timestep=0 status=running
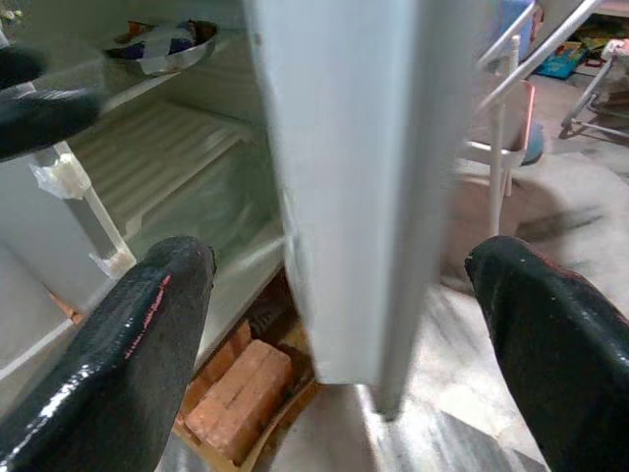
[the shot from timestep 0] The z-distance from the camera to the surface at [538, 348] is 7.5 cm.
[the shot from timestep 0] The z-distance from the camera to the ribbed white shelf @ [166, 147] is 73.7 cm.
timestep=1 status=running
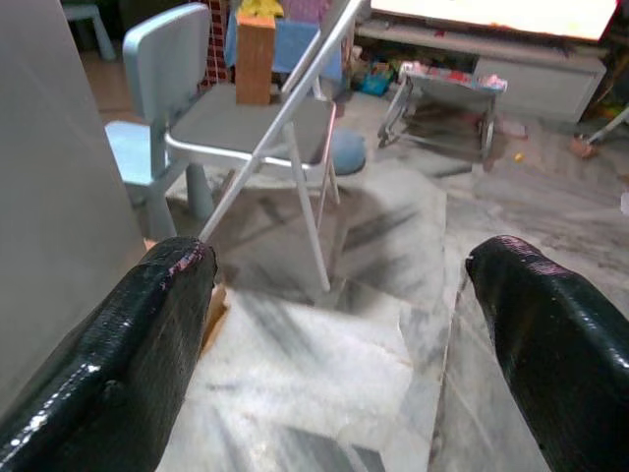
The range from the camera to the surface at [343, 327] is 104.9 cm.
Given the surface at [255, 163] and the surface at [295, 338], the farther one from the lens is the surface at [295, 338].
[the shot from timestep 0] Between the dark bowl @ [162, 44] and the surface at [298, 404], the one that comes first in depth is the dark bowl @ [162, 44].
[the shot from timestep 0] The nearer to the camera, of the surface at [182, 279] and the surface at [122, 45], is the surface at [182, 279].
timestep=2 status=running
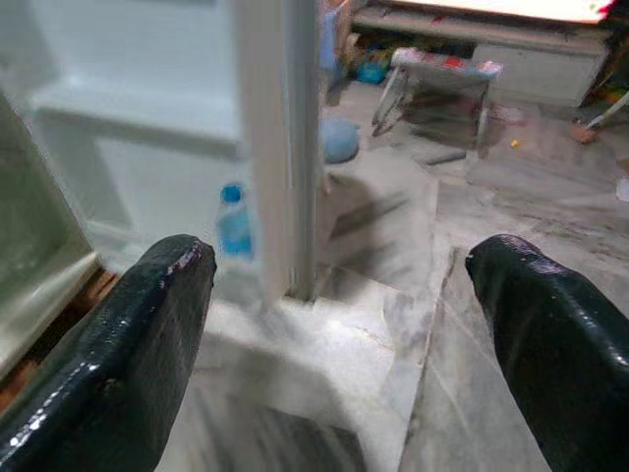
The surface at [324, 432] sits 85.6 cm from the camera.
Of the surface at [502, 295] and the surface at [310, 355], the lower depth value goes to the surface at [502, 295].
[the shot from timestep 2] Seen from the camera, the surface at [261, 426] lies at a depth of 86.0 cm.
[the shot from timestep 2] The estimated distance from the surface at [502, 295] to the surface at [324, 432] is 87.7 cm.
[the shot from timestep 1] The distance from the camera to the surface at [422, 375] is 96.4 cm.
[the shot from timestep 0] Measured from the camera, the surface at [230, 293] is 69.7 cm away.
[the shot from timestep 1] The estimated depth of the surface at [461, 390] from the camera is 93.9 cm.
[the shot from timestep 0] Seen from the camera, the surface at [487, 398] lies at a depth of 86.4 cm.
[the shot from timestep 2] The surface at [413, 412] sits 88.7 cm from the camera.
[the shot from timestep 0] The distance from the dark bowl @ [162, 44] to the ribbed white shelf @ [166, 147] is 21.0 cm.
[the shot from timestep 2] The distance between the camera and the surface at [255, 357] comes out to 96.8 cm.
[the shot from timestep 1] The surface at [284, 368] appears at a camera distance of 95.5 cm.
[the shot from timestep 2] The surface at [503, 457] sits 82.8 cm from the camera.
